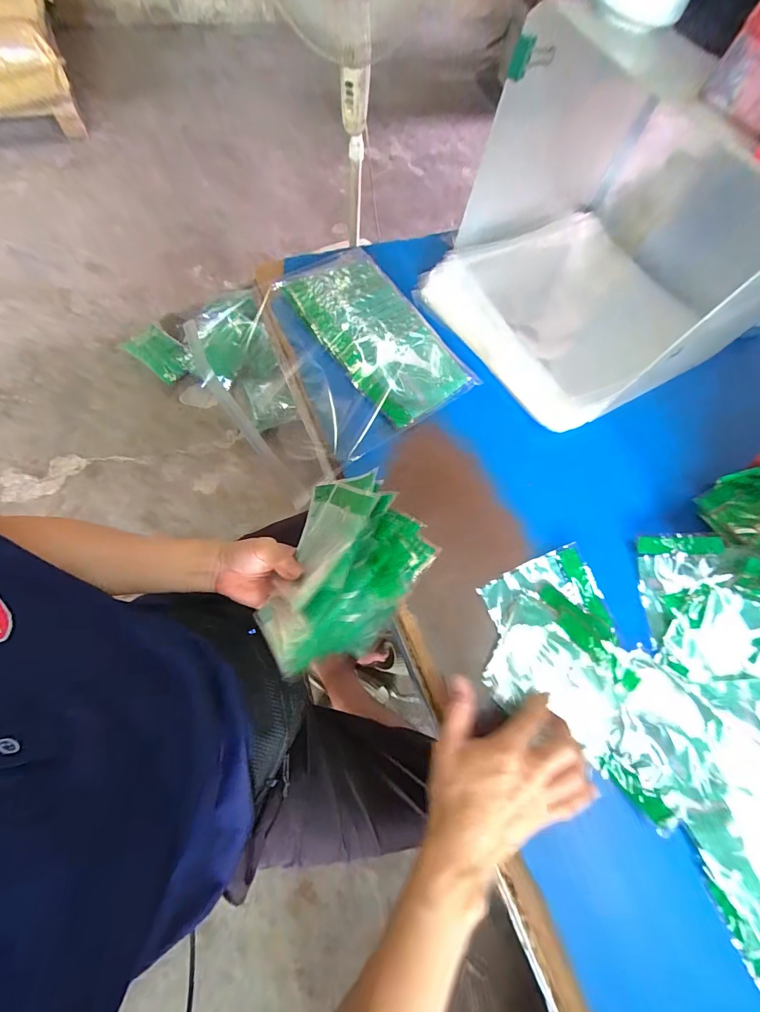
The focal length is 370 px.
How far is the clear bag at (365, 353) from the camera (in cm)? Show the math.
Edge pixels: (316, 259), (409, 427)
True span ~ 26.9 cm
Span in the image = sqrt((409 - 316)**2 + (427 - 259)**2) = 192 px
Depth = focal length * true span / span in the image = 370 * 26.9 / 192 = 51.8 cm
